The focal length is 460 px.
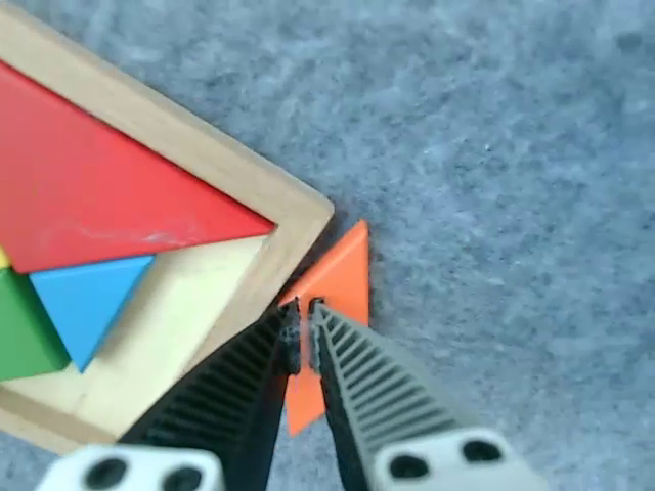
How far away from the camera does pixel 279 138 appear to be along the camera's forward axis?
0.11m

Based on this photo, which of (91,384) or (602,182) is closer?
(602,182)

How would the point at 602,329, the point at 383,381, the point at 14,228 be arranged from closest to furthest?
the point at 383,381 < the point at 14,228 < the point at 602,329

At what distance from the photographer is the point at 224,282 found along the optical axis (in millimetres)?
129

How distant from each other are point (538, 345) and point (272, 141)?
9.8 centimetres

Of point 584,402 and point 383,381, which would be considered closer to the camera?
point 383,381

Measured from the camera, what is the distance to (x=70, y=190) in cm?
11.1

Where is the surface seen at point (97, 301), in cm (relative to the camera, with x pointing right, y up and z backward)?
(-6.2, -1.5, -12.5)

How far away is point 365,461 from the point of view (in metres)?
0.07

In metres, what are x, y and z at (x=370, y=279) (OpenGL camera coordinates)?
(0.012, -0.010, -0.131)

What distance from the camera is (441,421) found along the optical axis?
0.08 metres

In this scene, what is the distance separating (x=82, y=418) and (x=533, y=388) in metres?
0.14

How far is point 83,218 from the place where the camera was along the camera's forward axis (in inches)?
4.50

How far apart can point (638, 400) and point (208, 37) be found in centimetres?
16.4

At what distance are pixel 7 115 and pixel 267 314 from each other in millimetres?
75

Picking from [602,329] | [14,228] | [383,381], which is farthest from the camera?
[602,329]

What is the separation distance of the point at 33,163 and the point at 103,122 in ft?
0.07

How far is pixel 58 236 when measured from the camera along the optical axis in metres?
0.12

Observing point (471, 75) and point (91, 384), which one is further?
point (91, 384)

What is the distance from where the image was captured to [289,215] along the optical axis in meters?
0.11

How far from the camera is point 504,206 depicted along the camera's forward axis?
12.0 cm

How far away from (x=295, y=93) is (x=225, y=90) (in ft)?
0.05

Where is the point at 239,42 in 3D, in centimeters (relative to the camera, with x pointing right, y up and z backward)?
(-2.0, 4.6, -10.4)
